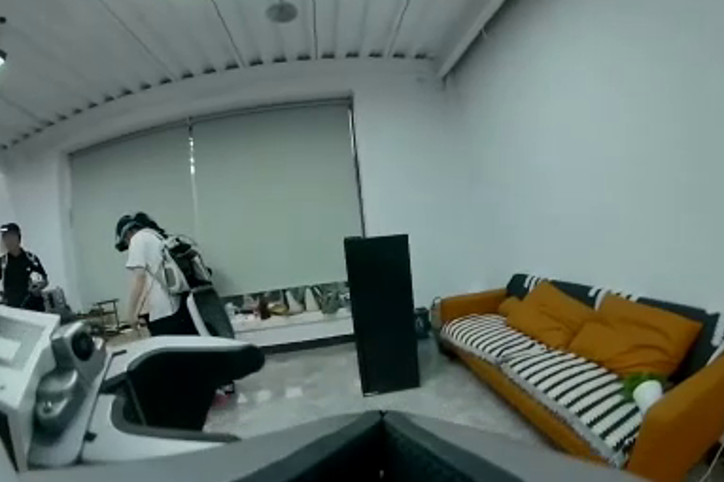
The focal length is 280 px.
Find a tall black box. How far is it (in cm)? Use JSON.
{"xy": [382, 286], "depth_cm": 180.5}
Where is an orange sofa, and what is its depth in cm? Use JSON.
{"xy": [617, 341], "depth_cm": 107.2}
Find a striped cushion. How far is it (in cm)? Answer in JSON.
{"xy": [526, 365], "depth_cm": 128.3}
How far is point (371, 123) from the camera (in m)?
2.768
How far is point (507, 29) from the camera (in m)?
1.747
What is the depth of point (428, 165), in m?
2.892
